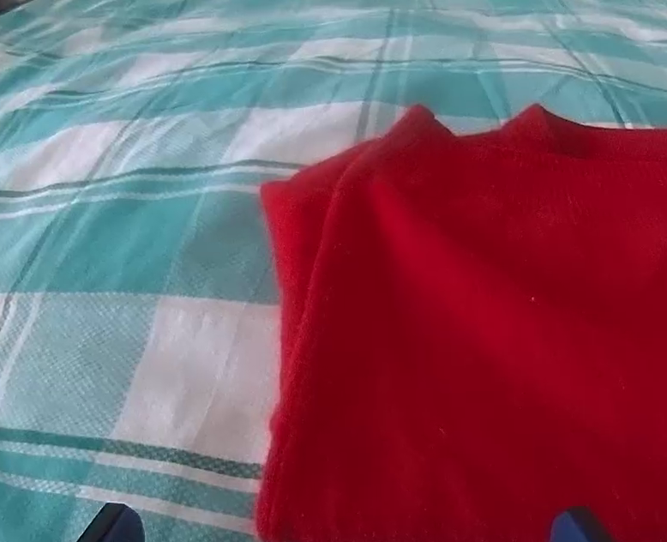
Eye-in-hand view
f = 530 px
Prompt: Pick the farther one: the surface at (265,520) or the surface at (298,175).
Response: surface at (298,175)

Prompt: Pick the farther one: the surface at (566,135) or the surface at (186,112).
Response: surface at (186,112)

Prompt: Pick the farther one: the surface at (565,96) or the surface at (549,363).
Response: surface at (565,96)

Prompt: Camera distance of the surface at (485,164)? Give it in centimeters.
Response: 27.3

